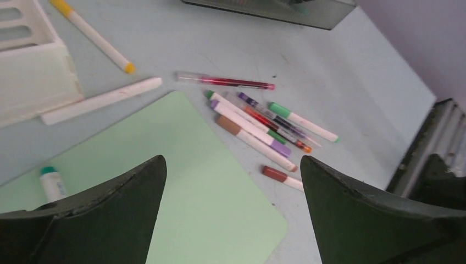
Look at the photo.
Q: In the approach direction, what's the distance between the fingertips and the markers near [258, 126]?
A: Approximately 12.2 cm.
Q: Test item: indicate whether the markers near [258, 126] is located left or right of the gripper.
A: Confirmed: right.
